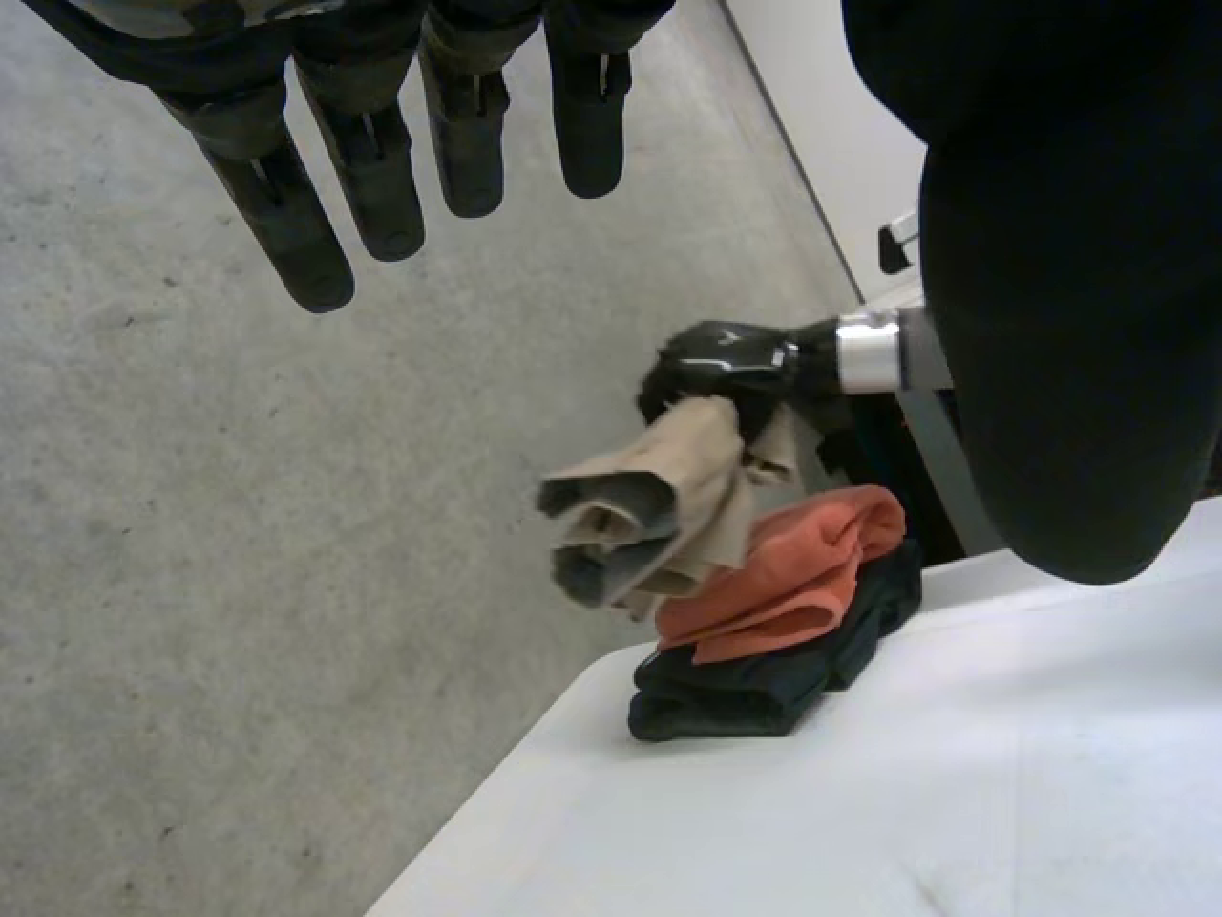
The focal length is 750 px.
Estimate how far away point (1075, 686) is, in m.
0.48
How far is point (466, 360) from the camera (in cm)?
100.1
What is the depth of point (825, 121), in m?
2.49
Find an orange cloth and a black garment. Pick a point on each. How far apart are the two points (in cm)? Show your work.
Orange cloth: pixel (791, 593), depth ≈ 62.5 cm
Black garment: pixel (757, 696), depth ≈ 59.9 cm
Offset in the image plane ≈ 8.5 cm
Depth offset = 62.5 - 59.9 = 2.6 cm
Total distance = √(offset in the image plane² + depth offset²) = √(8.5² + 2.6²) = 8.9 cm
